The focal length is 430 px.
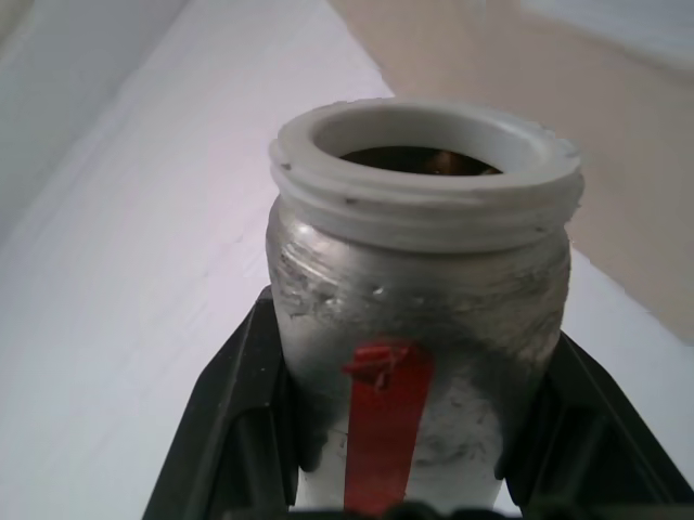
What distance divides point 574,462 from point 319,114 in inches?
2.51

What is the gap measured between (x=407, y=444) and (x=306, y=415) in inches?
0.61

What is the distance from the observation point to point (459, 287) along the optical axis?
53 millimetres

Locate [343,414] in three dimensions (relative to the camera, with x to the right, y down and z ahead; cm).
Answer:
(-0.1, 2.2, 6.0)

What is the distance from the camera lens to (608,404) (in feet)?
0.200

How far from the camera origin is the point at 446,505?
71 mm

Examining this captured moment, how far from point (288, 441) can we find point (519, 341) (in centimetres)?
3.7

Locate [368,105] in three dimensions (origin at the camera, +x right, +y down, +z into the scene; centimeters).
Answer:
(0.3, -2.4, 6.5)

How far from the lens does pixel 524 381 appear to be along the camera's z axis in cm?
6.0

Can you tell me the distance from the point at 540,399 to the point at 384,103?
0.051 meters

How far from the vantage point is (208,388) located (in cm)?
6.2

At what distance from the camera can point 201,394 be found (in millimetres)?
62

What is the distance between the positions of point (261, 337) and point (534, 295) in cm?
4.1

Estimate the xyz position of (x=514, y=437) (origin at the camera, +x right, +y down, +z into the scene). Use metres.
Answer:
(0.026, 0.028, 0.067)

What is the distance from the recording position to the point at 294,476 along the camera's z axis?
68mm

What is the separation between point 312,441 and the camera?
0.067m

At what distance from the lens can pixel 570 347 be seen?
71 millimetres

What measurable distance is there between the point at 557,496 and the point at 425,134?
0.058 m
